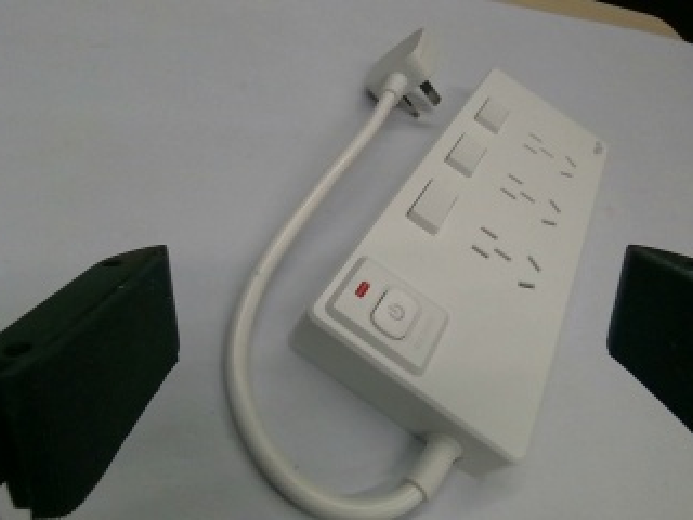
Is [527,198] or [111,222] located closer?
[111,222]

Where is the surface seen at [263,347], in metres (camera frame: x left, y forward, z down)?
(0.029, 0.167, 0.031)

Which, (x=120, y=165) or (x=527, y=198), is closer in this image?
(x=120, y=165)

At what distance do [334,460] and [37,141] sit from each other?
0.524 ft

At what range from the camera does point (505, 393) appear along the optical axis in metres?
0.161

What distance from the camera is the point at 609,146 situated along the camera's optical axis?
326 millimetres

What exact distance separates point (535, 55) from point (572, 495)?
1.055 ft

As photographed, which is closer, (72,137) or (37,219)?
(37,219)

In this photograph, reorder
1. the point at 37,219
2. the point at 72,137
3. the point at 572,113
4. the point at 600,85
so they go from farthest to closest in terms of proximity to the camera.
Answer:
the point at 600,85 → the point at 572,113 → the point at 72,137 → the point at 37,219

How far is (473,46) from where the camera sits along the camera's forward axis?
33.6 cm

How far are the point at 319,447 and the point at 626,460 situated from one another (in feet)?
0.436

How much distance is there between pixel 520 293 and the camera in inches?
7.38

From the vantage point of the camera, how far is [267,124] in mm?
226

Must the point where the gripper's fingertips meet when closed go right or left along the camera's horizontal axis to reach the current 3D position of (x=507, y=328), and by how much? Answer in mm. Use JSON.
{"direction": "right", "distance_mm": 48}

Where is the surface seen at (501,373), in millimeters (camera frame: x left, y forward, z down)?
(-55, 165, 40)

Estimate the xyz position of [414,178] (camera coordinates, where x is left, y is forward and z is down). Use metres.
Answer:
(-0.030, 0.203, -0.035)

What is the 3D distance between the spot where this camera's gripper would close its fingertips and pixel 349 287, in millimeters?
52

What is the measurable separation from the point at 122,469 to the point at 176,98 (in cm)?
15.6

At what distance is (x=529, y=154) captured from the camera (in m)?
0.241

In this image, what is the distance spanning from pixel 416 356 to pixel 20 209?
0.144 meters

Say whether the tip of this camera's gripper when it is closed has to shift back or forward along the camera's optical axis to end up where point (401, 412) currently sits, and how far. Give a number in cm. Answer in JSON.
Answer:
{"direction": "forward", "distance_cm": 5.0}

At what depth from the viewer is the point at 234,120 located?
0.220m

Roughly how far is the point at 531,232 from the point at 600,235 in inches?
3.36

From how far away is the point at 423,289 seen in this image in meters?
0.173

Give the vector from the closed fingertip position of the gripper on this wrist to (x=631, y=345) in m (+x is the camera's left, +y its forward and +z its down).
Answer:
(-0.042, -0.022, 0.015)

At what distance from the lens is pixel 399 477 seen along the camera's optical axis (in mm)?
158

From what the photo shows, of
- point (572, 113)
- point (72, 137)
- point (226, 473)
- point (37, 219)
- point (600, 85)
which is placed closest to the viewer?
point (226, 473)
